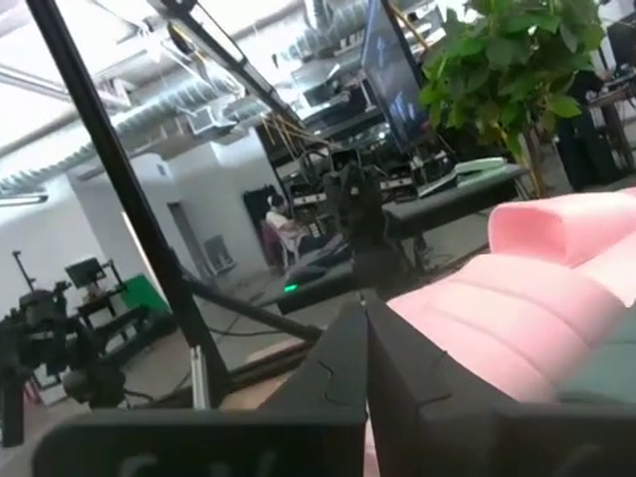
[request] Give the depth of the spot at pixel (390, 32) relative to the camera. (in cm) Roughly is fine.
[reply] 102 centimetres
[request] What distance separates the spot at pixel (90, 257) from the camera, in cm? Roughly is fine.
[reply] 438 centimetres
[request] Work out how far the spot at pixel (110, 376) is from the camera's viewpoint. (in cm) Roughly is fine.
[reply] 84 centimetres
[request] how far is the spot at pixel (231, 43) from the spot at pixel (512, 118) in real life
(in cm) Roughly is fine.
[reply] 288 centimetres
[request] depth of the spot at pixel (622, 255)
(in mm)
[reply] 234 millimetres
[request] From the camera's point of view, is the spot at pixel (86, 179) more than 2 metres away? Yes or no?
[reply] Yes
